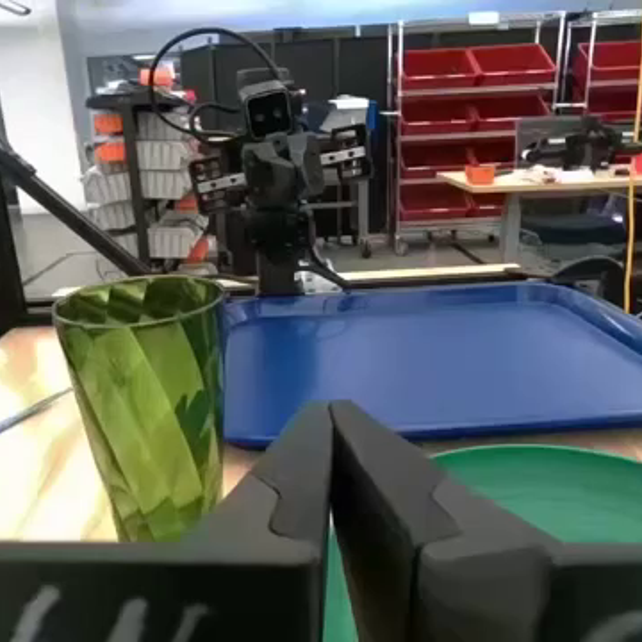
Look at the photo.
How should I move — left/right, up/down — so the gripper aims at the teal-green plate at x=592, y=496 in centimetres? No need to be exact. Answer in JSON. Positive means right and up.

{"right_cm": 18, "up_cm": -15}

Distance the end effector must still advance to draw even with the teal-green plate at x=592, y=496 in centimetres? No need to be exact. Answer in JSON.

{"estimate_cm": 18}

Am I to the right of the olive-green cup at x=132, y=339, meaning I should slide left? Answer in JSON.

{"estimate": true}

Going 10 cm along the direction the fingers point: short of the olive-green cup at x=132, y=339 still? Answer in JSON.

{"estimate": true}

